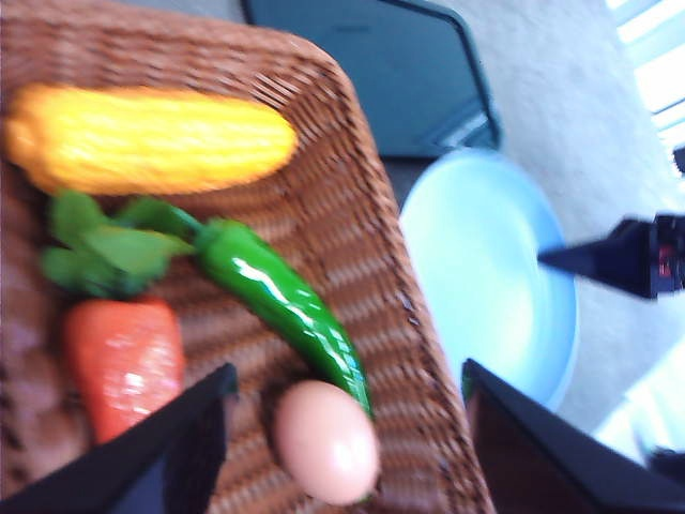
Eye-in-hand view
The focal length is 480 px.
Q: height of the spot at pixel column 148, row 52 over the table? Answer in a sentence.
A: Measured up from the table, the spot at pixel column 148, row 52 is at 1.9 inches.
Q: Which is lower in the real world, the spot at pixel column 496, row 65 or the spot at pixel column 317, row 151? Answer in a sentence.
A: Of the spot at pixel column 496, row 65 and the spot at pixel column 317, row 151, the spot at pixel column 496, row 65 is lower.
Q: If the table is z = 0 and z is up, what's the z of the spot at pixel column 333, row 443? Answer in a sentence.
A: Measured up from the table, the spot at pixel column 333, row 443 is at 2.0 inches.
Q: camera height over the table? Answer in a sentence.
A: The camera is 9.6 inches above the table.
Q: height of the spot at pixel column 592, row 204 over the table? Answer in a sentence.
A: Relative to the table, the height of the spot at pixel column 592, row 204 is 0.0 inches.
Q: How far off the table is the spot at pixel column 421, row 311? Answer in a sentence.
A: Measured up from the table, the spot at pixel column 421, row 311 is at 2.5 inches.
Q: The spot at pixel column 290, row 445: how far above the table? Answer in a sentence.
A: Relative to the table, the height of the spot at pixel column 290, row 445 is 1.5 inches.
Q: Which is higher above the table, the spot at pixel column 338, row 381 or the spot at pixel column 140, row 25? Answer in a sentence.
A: The one that's higher is the spot at pixel column 140, row 25.
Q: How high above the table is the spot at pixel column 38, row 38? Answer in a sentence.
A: Measured up from the table, the spot at pixel column 38, row 38 is at 2.0 inches.
